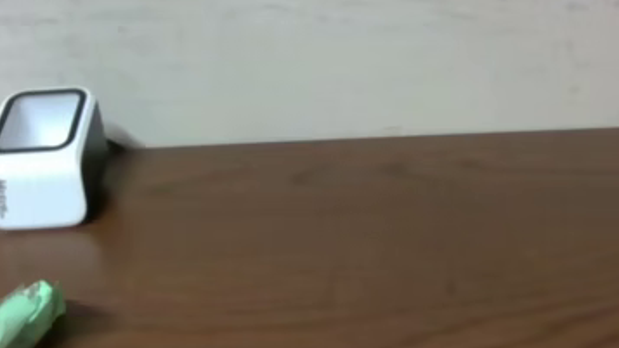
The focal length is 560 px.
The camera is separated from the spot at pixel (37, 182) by 45.1 centimeters.
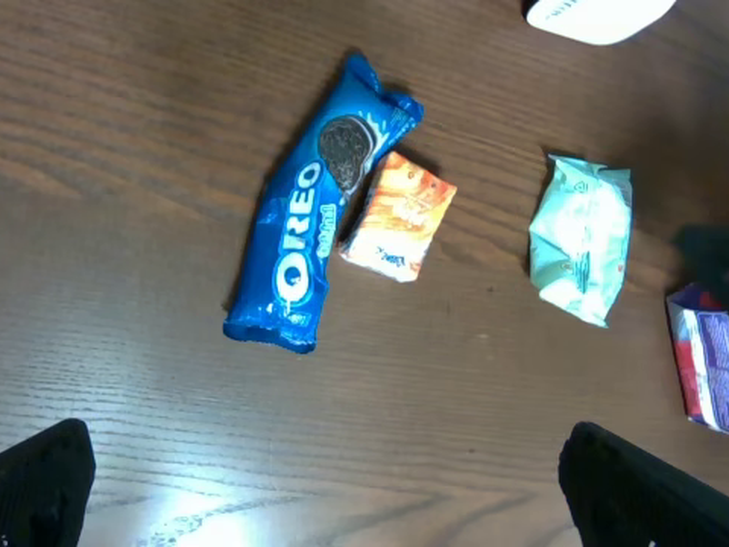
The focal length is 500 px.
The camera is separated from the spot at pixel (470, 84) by 36.5 centimeters.
